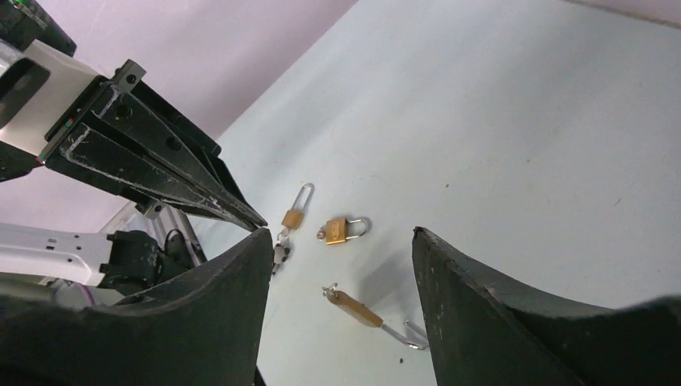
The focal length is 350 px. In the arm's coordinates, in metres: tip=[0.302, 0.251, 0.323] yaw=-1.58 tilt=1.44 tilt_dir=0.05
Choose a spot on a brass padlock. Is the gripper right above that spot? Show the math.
Brass padlock: at (332, 232)
Going straight down, the gripper lands at: (456, 337)
Gap right in the image ≈ -0.150 m
Gap up in the image ≈ 0.153 m
Image right, in the arm's axes = (cos(yaw), sin(yaw)) = (cos(-1.58), sin(-1.58)) = (-0.009, -1.000)
Image up, in the arm's axes = (-sin(yaw), cos(yaw)) = (1.000, -0.009)
Move = gap right · image right + gap up · image up = -0.150 · (-0.009, -1.000) + 0.153 · (1.000, -0.009) = (0.154, 0.149) m
New position = tip + move = (0.302, 0.251) + (0.154, 0.149) = (0.456, 0.400) m
Length of the move = √(0.154² + 0.149²) = 0.214 m
Lined up (within 0.02 m)? 0.214 ≥ 0.02, so no
